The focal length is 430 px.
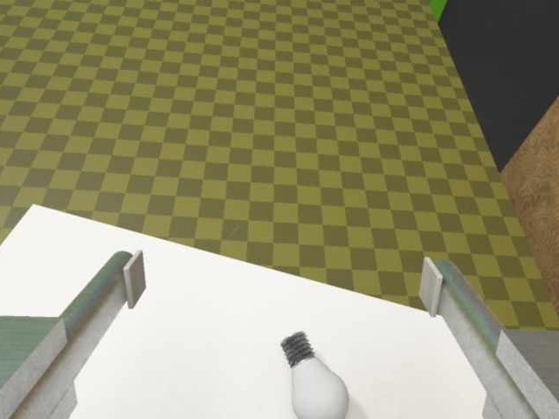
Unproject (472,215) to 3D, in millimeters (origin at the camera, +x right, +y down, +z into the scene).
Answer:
(155, 5, 345)

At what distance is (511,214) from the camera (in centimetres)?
34.9

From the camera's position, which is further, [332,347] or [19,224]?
[19,224]

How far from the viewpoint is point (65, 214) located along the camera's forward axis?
0.305m

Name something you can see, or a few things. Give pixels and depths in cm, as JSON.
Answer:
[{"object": "bulb", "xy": [314, 381], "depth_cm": 22.4}]

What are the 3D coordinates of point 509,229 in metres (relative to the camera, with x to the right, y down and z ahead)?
(0.183, 0.016, 0.340)

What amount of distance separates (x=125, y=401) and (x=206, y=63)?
318 millimetres

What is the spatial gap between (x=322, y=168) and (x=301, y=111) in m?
0.072

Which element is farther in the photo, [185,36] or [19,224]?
[185,36]

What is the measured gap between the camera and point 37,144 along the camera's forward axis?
0.343 metres

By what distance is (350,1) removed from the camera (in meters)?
0.536

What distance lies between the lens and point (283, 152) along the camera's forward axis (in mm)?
366

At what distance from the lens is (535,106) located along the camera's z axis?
157.6 cm

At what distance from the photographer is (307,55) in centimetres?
45.6

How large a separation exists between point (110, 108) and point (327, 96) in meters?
0.199

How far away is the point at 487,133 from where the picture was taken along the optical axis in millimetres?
1451

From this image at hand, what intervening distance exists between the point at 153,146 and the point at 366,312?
0.701 ft
